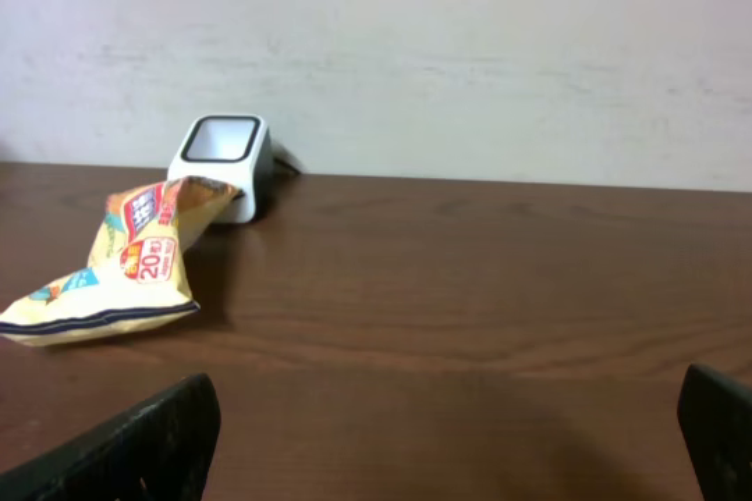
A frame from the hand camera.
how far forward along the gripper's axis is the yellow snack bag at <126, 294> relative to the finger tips 18.8 cm or so.
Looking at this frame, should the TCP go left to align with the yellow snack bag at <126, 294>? yep
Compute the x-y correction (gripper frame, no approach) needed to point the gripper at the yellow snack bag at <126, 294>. Move 21.4 cm to the left and 8.2 cm down.
